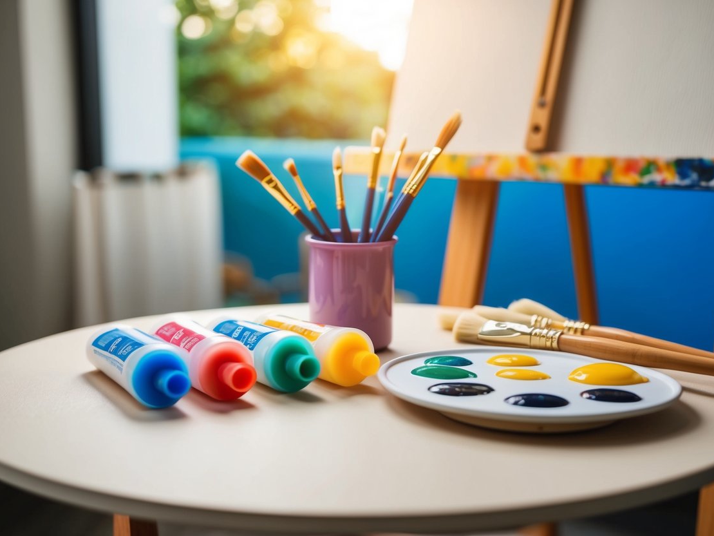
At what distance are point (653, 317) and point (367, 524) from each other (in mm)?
1197

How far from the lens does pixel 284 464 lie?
0.43 meters

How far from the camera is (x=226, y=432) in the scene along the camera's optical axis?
1.60ft

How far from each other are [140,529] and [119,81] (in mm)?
1766

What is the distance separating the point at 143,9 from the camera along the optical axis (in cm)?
221

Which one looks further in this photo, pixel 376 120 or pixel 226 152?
pixel 376 120

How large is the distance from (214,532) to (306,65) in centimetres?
652

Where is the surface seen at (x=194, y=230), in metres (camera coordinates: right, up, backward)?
(-0.48, 0.11, -2.14)

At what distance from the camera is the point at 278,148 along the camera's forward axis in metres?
3.00

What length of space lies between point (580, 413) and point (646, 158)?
451 millimetres

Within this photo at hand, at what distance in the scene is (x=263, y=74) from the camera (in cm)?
743

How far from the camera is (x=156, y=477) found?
1.36 feet

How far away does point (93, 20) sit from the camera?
2.11m

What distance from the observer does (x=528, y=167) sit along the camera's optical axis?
910 millimetres

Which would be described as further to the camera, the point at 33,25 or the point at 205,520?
the point at 33,25

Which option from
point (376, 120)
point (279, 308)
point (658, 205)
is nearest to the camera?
point (279, 308)

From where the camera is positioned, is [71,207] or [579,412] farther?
[71,207]

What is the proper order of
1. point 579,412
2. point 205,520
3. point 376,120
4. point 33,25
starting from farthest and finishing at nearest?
point 376,120
point 33,25
point 579,412
point 205,520

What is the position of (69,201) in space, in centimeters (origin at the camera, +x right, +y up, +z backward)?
(-83, 19, -211)

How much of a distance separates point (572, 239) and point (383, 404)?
2.28ft

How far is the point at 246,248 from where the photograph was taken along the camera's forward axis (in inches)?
111

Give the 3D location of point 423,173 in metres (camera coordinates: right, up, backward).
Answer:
(0.06, 0.09, -0.68)

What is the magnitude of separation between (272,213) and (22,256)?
1.01 m
